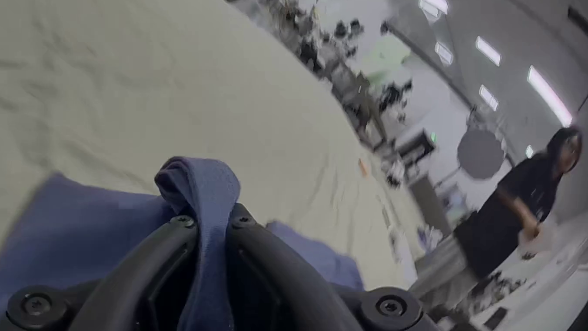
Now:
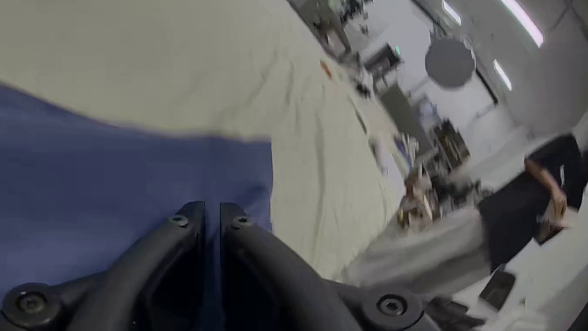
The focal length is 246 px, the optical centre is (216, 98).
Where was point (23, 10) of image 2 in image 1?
[187, 136]
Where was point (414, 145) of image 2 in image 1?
[437, 236]
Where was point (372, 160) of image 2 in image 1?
[390, 252]
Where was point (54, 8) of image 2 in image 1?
[203, 134]
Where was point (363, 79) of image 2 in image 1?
[395, 171]
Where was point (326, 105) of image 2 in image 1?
[358, 204]
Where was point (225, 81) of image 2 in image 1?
[295, 190]
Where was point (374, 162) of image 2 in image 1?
[392, 253]
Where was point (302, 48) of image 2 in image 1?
[345, 150]
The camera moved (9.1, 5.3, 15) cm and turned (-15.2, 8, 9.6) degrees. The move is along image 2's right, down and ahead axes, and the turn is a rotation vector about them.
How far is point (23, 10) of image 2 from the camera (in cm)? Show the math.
Same point in image 1: (187, 136)
Lens distortion: too large to triangulate
Depth ≈ 16.7 cm
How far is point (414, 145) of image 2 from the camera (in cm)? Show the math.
Same point in image 1: (437, 236)
Lens distortion: too large to triangulate
Depth ≈ 239.4 cm
